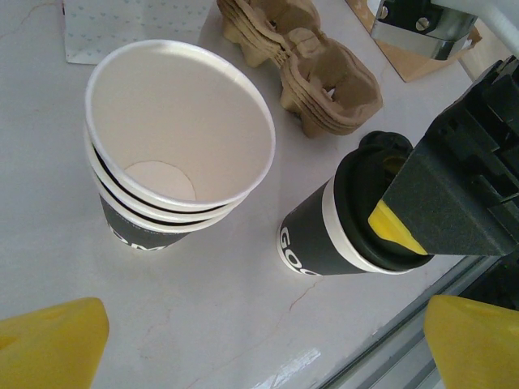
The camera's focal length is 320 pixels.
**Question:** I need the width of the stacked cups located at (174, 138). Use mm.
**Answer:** 90 millimetres or so.

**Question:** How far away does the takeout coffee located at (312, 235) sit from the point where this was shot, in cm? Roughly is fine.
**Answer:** Roughly 24 centimetres.

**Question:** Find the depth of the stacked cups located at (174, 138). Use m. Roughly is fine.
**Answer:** I'd estimate 0.22 metres.

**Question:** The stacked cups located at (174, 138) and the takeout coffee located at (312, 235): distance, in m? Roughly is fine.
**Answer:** I'd say 0.12 metres.

